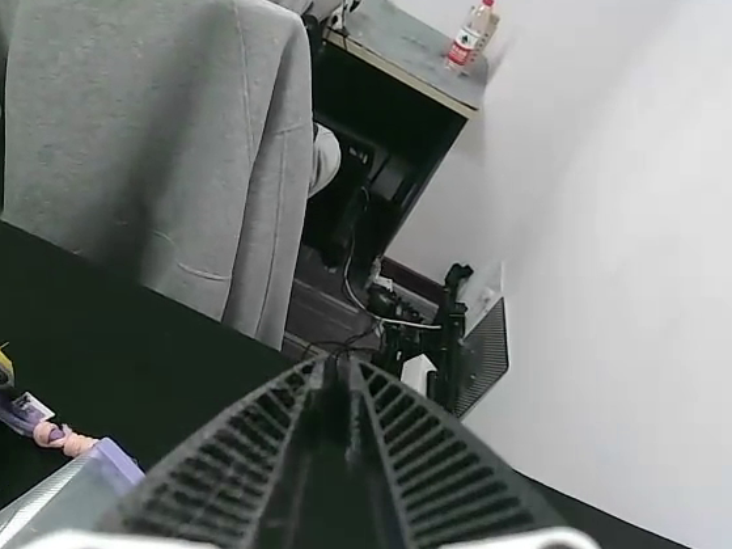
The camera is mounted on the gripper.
Is the point at 5,537 nearer than 60 centimeters to the camera or not?
a: Yes
b: No
=> a
In terms of distance to the camera, which is greater: the point at 152,63 or the point at 41,515?
a: the point at 41,515
b: the point at 152,63
=> b
From where this photo was taken, how far away is the point at 253,444?
a: 10.4 centimeters
b: 6.5 centimeters
=> a
Next: depth of the point at 366,320 minus depth of the point at 77,363.
a: 136.9 centimeters
b: 37.7 centimeters
c: 71.8 centimeters
=> a
Depth of the point at 16,248 from the viewer?
a: 54.1 centimeters
b: 25.0 centimeters
c: 117.0 centimeters
d: 11.6 centimeters
=> a
